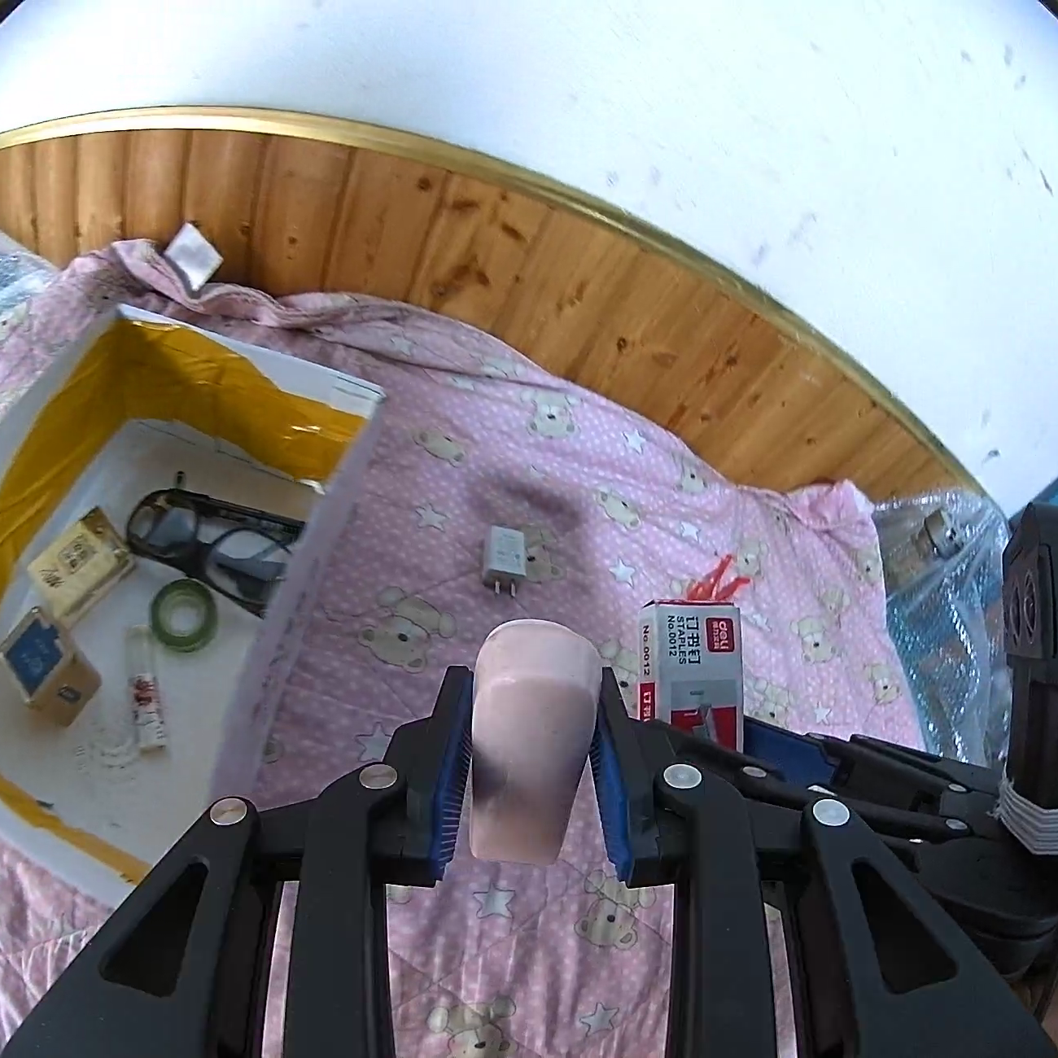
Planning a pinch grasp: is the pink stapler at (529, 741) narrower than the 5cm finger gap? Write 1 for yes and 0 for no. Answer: 1
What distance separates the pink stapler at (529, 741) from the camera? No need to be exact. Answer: 9cm.
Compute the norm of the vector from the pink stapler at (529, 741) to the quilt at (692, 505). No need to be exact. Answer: Roughly 50cm.
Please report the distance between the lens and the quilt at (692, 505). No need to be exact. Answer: 55cm.
